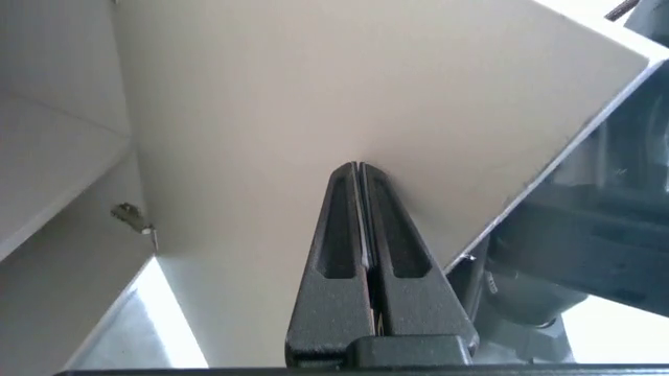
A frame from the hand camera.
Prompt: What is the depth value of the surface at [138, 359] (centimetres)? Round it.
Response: about 63 cm

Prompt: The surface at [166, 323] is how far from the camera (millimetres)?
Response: about 684 mm

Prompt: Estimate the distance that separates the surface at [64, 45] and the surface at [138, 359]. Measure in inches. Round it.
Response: about 22 in

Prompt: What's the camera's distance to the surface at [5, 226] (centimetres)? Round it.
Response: about 32 cm

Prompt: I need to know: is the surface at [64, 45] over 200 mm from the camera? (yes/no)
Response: yes

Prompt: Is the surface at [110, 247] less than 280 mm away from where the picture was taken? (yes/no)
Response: no

